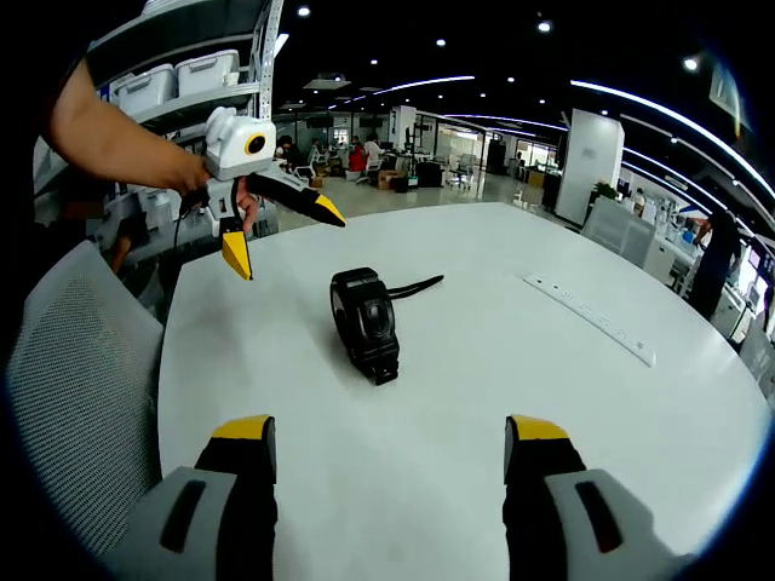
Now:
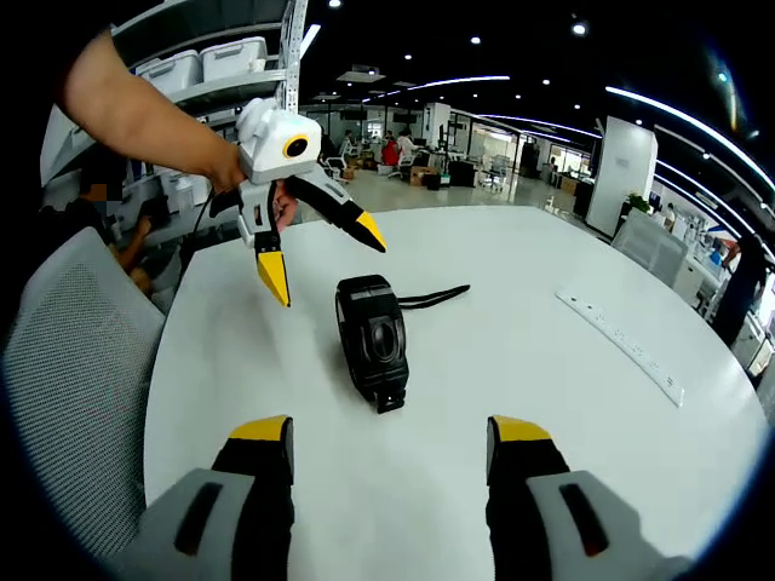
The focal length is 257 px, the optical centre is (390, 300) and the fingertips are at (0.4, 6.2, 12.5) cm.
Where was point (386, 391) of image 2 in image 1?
[382, 364]
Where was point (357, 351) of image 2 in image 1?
[355, 331]
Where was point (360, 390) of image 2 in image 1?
[358, 366]
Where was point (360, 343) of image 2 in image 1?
[357, 323]
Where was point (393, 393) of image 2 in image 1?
[388, 365]
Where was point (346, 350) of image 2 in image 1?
[342, 334]
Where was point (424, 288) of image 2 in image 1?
[403, 280]
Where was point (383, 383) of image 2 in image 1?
[379, 357]
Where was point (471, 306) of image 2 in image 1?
[447, 294]
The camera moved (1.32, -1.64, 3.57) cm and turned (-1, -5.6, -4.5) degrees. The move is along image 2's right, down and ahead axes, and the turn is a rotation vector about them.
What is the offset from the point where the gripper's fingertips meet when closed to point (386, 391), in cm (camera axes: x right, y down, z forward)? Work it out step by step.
In image 1: (382, 364)
Lens distortion: small
Corrected for the turn = (382, 364) rotated by (1, 5.6, 4.5) degrees = (402, 359)
Parallax in y = 359 − 391 = -32 px
Pixels from centre = 359 − 300 = 59 px
Depth = (focal length × move down − pixels from centre × move ahead) / parallax = (257 × (-1.64) − 59 × 3.57) / (-32) = (-421.48 − 210.63) / (-32) = -632.11 / (-32) = 19.8 cm
Right of the camera ≈ -0.3 cm
Down from the camera ≈ 7.4 cm
From the fingertips = (right, down, depth) − fingertips = (-0.3, 7.4, 19.8) − (0.4, 6.2, 12.5) = (-0.7, 1.2, 7.3) cm
Between the fingers? no
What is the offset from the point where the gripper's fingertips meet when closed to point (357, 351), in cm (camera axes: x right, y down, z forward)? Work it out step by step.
In image 1: (355, 331)
Lens distortion: small
Corrected for the turn = (355, 331) rotated by (1, 5.6, 4.5) degrees = (378, 324)
Parallax in y = 324 − 351 = -27 px
Pixels from centre = 324 − 300 = 24 px
Depth = (focal length × move down − pixels from centre × move ahead) / parallax = (257 × (-1.64) − 24 × 3.57) / (-27) = (-421.48 − 85.68) / (-27) = -507.16 / (-27) = 18.8 cm
Right of the camera = (x − centre x) × depth / focal length = (357 − 390) × 18.8 / 257 = -2.4 cm
Down from the camera = (y − centre y) × depth / focal length = (351 − 300) × 18.8 / 257 = 3.7 cm
From the fingertips = (right, down, depth) − fingertips = (-2.4, 3.7, 18.8) − (0.4, 6.2, 12.5) = (-2.8, -2.5, 6.3) cm
Between the fingers? no
